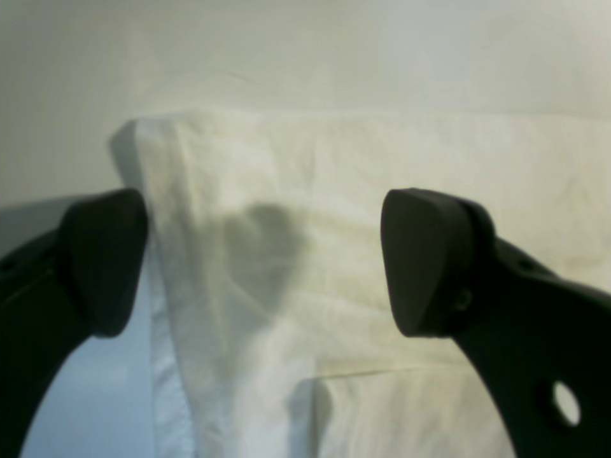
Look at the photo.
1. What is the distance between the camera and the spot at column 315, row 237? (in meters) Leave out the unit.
0.14
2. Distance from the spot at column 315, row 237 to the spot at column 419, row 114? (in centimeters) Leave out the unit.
8
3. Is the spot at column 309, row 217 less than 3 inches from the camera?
No.
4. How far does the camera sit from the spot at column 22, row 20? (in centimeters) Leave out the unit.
11
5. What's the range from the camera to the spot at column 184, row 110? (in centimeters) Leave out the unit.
12
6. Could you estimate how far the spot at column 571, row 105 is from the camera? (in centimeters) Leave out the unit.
22
